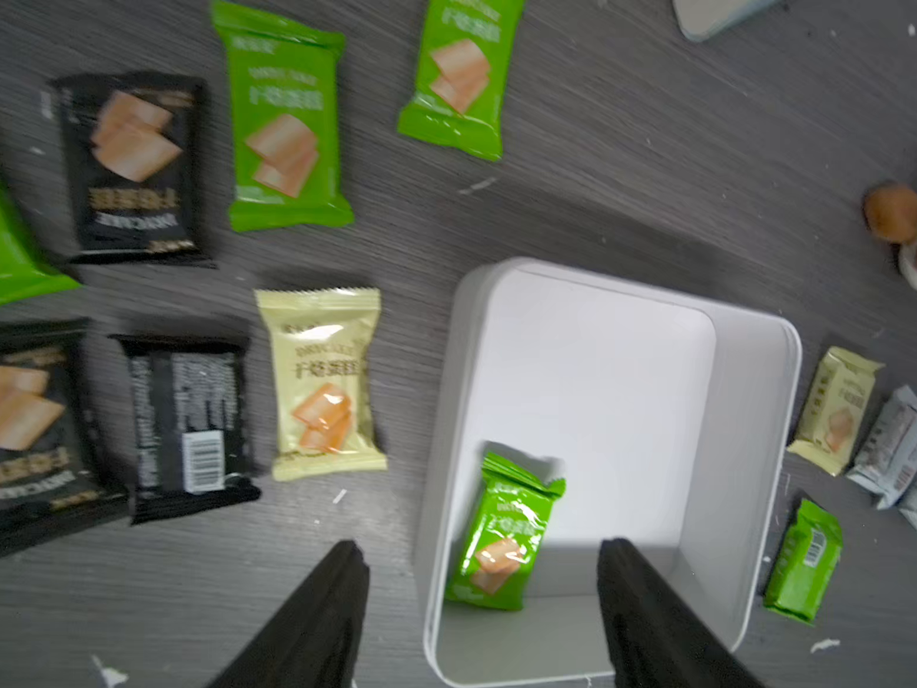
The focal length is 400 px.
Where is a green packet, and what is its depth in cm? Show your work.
Pixel: (282, 55)
Edges: (232, 116), (336, 110)
Size in the image = √((336 - 232)² + (116 - 110)²) = 104 px
True size ≈ 4.4 cm
Distance = focal length · true size / size in the image = 400 · 4.4 / 104 = 16.9 cm
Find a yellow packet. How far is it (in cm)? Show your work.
Pixel: (321, 325)
Edges: (317, 290), (325, 473)
Size in the image = √((325 - 317)² + (473 - 290)²) = 183 px
True size ≈ 8.6 cm
Distance = focal length · true size / size in the image = 400 · 8.6 / 183 = 18.8 cm
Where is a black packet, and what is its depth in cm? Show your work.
Pixel: (129, 116)
Edges: (127, 74), (138, 260)
Size in the image = √((138 - 127)² + (260 - 74)²) = 186 px
True size ≈ 7.3 cm
Distance = focal length · true size / size in the image = 400 · 7.3 / 186 = 15.7 cm
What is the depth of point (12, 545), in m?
0.165
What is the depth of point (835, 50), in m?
0.272
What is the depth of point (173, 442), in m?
0.177
